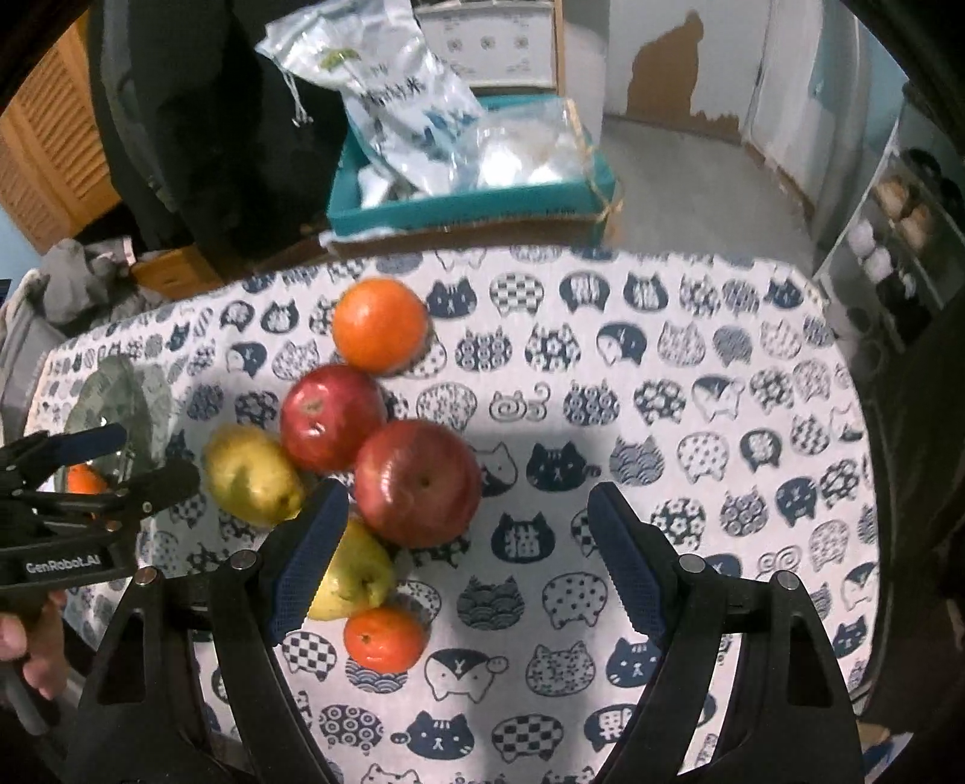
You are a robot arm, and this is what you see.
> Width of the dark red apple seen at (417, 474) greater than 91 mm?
no
